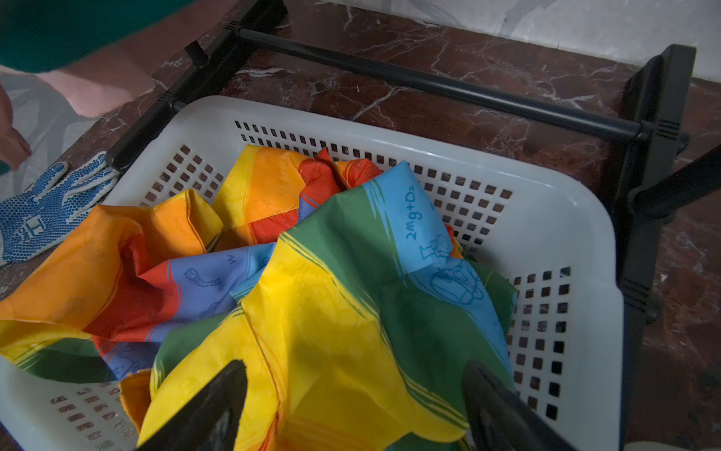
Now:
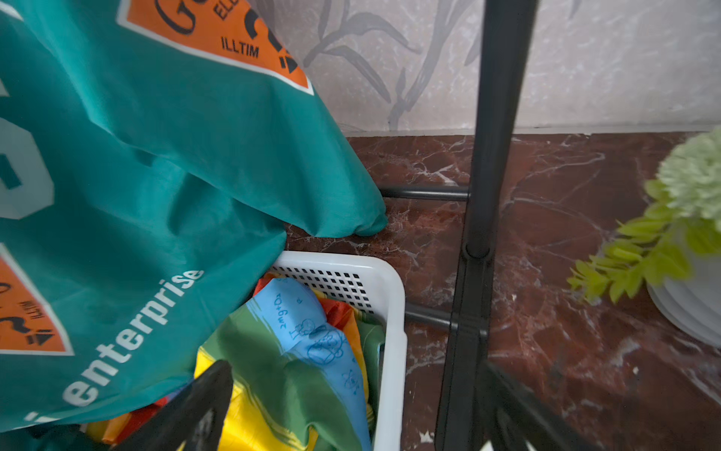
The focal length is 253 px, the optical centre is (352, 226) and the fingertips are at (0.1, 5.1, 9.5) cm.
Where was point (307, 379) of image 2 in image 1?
[449, 320]
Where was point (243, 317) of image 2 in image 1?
[356, 204]
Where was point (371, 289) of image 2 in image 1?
[513, 219]
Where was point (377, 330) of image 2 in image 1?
[498, 275]
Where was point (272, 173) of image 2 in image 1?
out of view
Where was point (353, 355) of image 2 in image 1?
[489, 300]
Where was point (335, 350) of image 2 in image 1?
[471, 288]
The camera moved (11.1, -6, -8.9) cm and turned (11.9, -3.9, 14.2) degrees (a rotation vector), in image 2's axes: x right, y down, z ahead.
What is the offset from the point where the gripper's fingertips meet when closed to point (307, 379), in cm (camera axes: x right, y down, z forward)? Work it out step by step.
Same point in image 1: (449, 320)
Lens distortion: small
Corrected for the turn = (449, 320) rotated by (-11.9, 3.9, -14.2) degrees = (510, 356)
Disparity in x = 510 - 307 = 203 px
Pixels from centre = 510 - 352 = 158 px
Depth = (focal length * move right - pixels from centre * move ahead) / disparity = (253 * 11.1 - 158 * (-8.9)) / 203 = (2808.3 - (-1406.2)) / 203 = 4214.5 / 203 = 20.8 cm
Right of the camera ≈ -3.7 cm
Down from the camera ≈ 11.7 cm
Offset = (right, down, depth) - fingertips = (-3.7, 11.7, 20.8) - (0.1, 5.1, 9.5) = (-3.8, 6.6, 11.3) cm
Would the fingertips close on that exact spot? no
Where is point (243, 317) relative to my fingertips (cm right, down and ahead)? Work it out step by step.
Same point in image 1: (356, 204)
Lens distortion: small
Corrected for the turn = (356, 204) rotated by (-11.9, 3.9, -14.2) degrees = (374, 254)
Disparity in x = 374 - 243 = 131 px
Pixels from centre = 374 - 352 = 22 px
Depth = (focal length * move right - pixels from centre * move ahead) / disparity = (253 * 11.1 - 22 * (-8.9)) / 131 = (2808.3 - (-195.8)) / 131 = 3004.1 / 131 = 22.9 cm
Right of the camera ≈ -9.9 cm
Down from the camera ≈ 7.7 cm
Offset = (right, down, depth) - fingertips = (-9.9, 7.7, 22.9) - (0.1, 5.1, 9.5) = (-10.0, 2.6, 13.4) cm
Would the fingertips close on that exact spot? no
